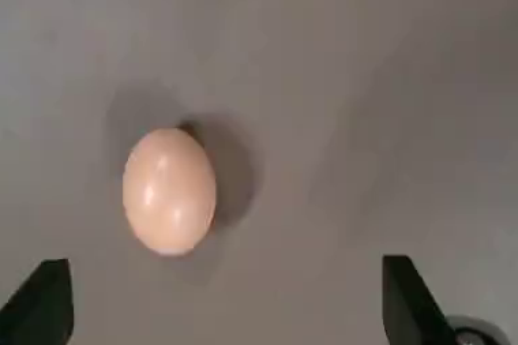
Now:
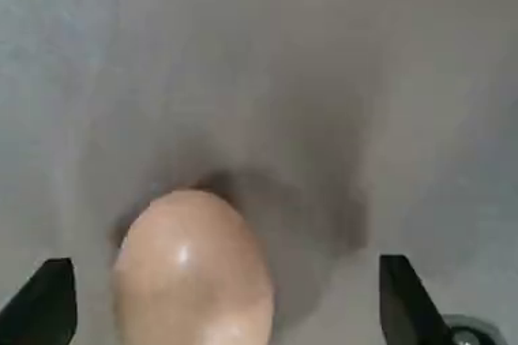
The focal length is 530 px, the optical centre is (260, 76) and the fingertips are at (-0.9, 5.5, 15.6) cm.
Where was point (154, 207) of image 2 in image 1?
[148, 137]
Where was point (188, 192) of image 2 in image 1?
[168, 127]
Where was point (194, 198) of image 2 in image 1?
[171, 130]
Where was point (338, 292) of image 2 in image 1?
[265, 200]
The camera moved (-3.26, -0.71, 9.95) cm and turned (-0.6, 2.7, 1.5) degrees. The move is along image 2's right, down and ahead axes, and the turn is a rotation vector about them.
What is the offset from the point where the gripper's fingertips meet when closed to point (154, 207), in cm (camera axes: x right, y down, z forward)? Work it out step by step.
Same point in image 1: (148, 137)
Lens distortion: small
With the camera's turn undone = (148, 137) rotated by (0.6, -2.7, -1.5) degrees = (123, 135)
Disparity in y = 135 − 207 = -72 px
Pixels from centre = 135 − 76 = 59 px
Depth = (focal length × move down − pixels from centre × move ahead) ÷ disparity = (530 × (-0.71) − 59 × 9.95) ÷ (-72) = (-376.3 − 587.05) ÷ (-72) = -963.35 ÷ (-72) = 13.4 cm
Right of the camera = (x − centre x) × depth ÷ focal length = (154 − 260) × 13.4 ÷ 530 = -2.7 cm
Down from the camera = (y − centre y) × depth ÷ focal length = (207 − 76) × 13.4 ÷ 530 = 3.3 cm
Offset = (right, down, depth) − fingertips = (-2.7, 3.3, 13.4) − (-0.9, 5.5, 15.6) = (-1.8, -2.2, -2.2) cm
Is that point where the fingertips would close? no
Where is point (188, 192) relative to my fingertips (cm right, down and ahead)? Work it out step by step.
Same point in image 1: (168, 127)
Lens distortion: small
With the camera's turn undone = (168, 127) rotated by (0.6, -2.7, -1.5) degrees = (143, 125)
Disparity in y = 125 − 192 = -67 px
Pixels from centre = 125 − 76 = 49 px
Depth = (focal length × move down − pixels from centre × move ahead) ÷ disparity = (530 × (-0.71) − 49 × 9.95) ÷ (-67) = (-376.3 − 487.55) ÷ (-67) = -863.85 ÷ (-67) = 12.9 cm
Right of the camera = (x − centre x) × depth ÷ focal length = (188 − 260) × 12.9 ÷ 530 = -1.8 cm
Down from the camera = (y − centre y) × depth ÷ focal length = (192 − 76) × 12.9 ÷ 530 = 2.8 cm
Offset = (right, down, depth) − fingertips = (-1.8, 2.8, 12.9) − (-0.9, 5.5, 15.6) = (-0.9, -2.7, -2.7) cm
Is that point where the fingertips would close? no
